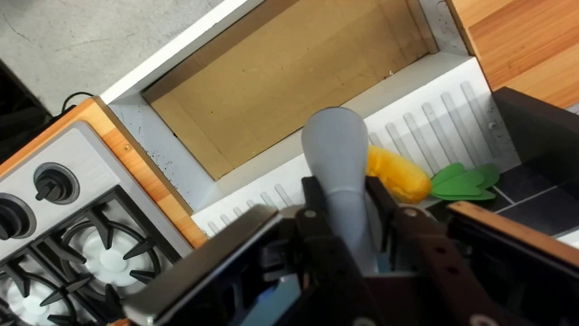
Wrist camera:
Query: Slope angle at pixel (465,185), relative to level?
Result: 70 deg
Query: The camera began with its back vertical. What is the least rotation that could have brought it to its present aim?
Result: 69 deg
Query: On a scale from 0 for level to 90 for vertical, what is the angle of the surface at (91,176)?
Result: 4 deg
